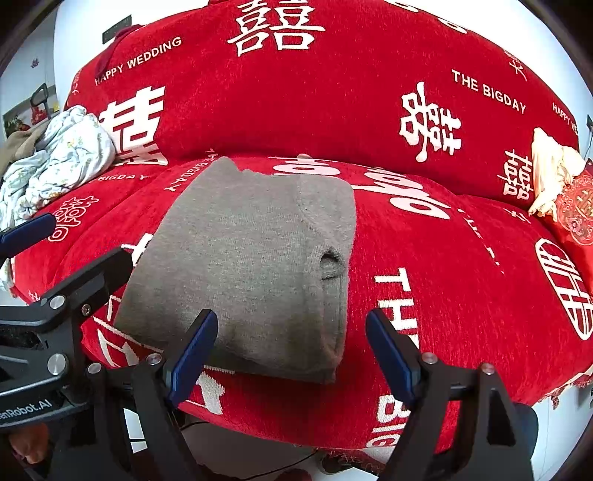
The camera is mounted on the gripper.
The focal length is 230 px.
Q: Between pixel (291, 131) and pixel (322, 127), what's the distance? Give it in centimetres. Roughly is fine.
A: 7
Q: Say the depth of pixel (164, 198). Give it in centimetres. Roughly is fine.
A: 36
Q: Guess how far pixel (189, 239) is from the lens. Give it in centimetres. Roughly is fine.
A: 20
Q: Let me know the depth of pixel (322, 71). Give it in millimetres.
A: 402
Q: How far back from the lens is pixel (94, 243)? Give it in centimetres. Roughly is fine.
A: 27
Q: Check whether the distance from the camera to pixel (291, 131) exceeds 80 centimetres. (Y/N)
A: N.
